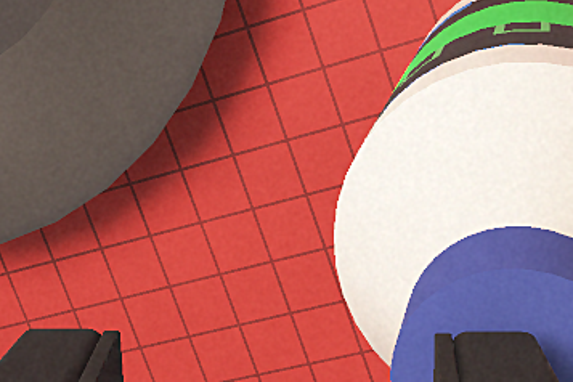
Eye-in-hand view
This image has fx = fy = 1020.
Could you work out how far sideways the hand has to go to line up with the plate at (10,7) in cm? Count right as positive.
-8.0
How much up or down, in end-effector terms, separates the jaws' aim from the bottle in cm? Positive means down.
-1.4
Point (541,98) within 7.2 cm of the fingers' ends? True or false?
True
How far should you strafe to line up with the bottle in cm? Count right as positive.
3.2
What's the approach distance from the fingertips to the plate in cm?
15.0
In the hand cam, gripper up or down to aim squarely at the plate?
up
